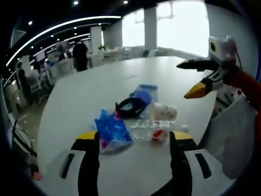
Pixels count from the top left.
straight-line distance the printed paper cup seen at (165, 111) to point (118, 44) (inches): 206
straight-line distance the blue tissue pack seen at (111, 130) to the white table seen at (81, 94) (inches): 14
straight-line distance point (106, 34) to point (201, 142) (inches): 273
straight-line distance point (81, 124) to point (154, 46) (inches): 127
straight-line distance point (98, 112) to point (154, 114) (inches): 9
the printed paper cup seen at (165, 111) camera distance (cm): 26
